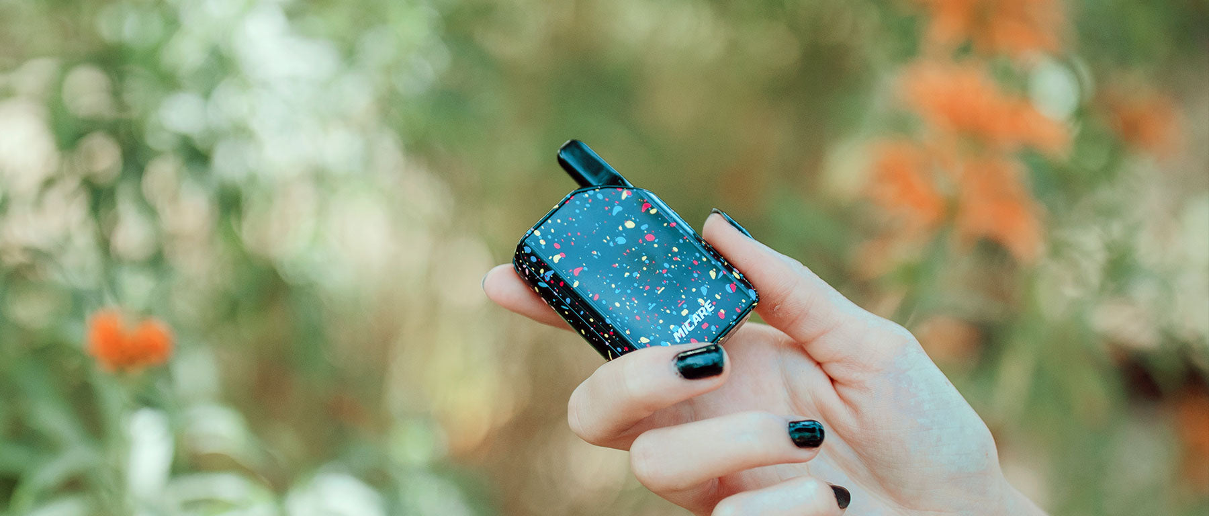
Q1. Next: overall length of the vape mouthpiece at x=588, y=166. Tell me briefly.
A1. Roughly 2.2 cm.

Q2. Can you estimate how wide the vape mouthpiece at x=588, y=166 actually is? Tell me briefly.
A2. 0.9 cm or so.

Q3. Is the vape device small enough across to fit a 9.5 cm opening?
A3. yes

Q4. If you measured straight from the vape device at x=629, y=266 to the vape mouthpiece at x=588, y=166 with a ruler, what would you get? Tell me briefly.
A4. About 3.1 cm apart.

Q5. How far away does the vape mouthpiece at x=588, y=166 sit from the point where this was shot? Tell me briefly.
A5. Around 21.3 cm.

